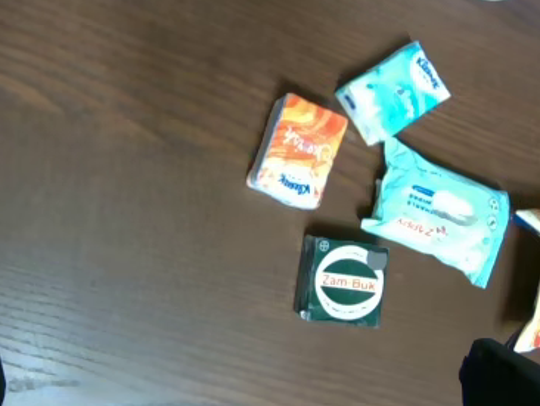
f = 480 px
- the small teal pack @ <387, 99> offset from the gripper tips along pointing direction: 29 cm
- lateral correction for the teal wipes pouch @ <441, 213>: Right
- depth to the orange packet: 35 cm
